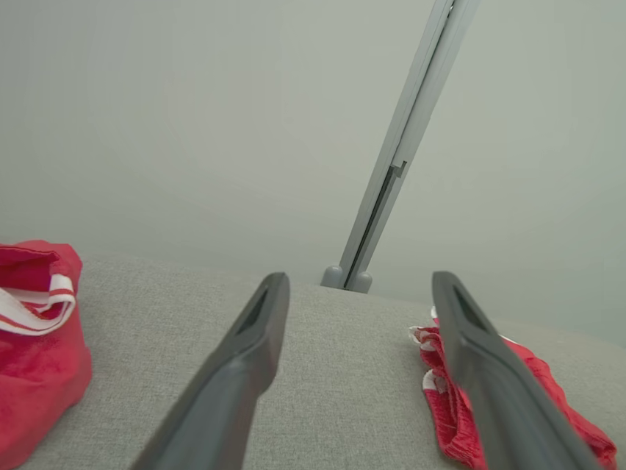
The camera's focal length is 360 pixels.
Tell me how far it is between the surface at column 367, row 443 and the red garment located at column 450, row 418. ~7.8 centimeters
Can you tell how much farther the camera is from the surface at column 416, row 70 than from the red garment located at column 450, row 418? ~36.2 centimeters
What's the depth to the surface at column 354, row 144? ~68.9 centimeters
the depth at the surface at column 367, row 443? ~25.5 centimeters
